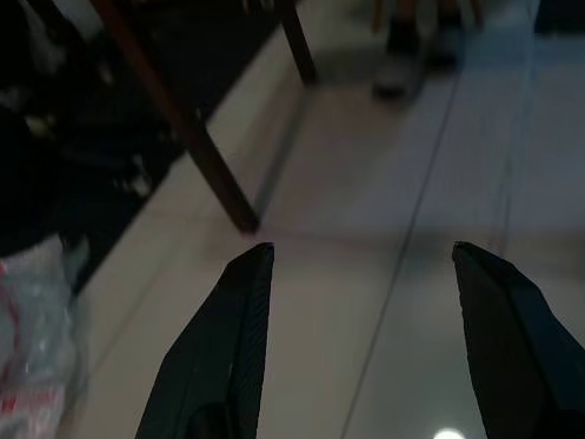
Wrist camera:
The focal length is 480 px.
> how much deeper in the frame is the spot at pixel (443,35) than the spot at pixel (201,164)
In centimeters, please. Reply in plain English.
27.7 centimeters, approximately.
> Give me the range from the camera to the spot at pixel (66,299). In centimeters, please. Reply in plain English.
111.5 centimeters.
> What's the as-the-crow-flies distance from the spot at pixel (443,35) to the spot at pixel (543,145) (centimeters)? Reply in plain English.
Around 42.4 centimeters.
> What's the length of the vector from the spot at pixel (564,220) to the spot at pixel (201,164) (centimeters)? Reply in plain English.
Straight line: 68.2 centimeters.
> How far away does the spot at pixel (491,212) sit from the point where this was shot (centimeters)? Reply in plain English.
I'd estimate 90.2 centimeters.
> Work out how far the spot at pixel (564,220) is from the camera's viewpoint. In centimeters, please. Reply in plain English.
Roughly 85.0 centimeters from the viewpoint.
> Guess how far the spot at pixel (543,145) is from the lens. In centimeters, please. Reply in plain English.
Estimated at 96.2 centimeters.
